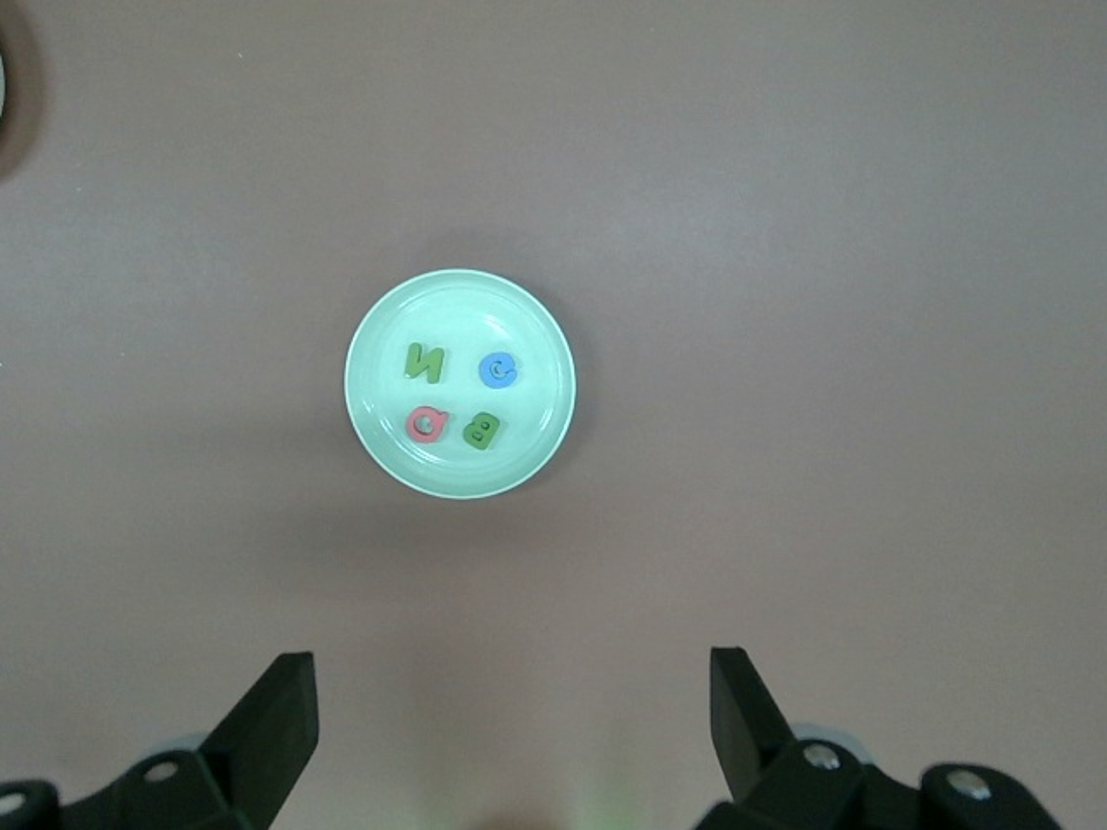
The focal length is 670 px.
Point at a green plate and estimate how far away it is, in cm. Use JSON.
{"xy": [459, 362], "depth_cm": 59.3}
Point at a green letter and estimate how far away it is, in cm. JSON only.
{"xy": [421, 363], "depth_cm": 59.1}
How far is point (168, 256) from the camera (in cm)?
58.6
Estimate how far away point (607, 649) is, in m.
0.637
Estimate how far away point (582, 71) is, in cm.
55.6
